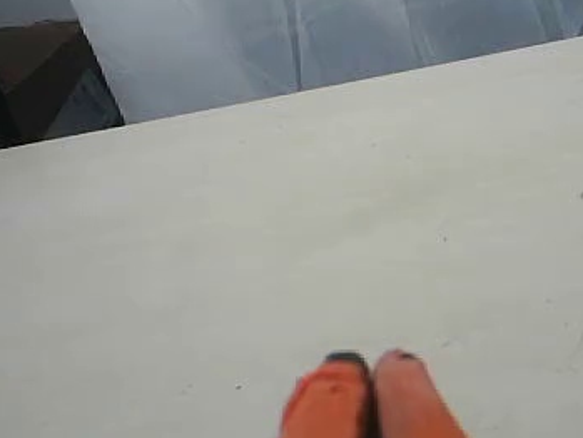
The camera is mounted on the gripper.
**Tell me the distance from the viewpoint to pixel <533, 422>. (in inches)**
13.5 in.

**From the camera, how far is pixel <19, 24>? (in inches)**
42.3 in.

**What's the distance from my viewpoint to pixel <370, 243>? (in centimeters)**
49.1 cm.

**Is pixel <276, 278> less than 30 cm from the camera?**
No.

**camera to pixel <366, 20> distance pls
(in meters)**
0.822 m.

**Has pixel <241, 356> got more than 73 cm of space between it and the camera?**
No.

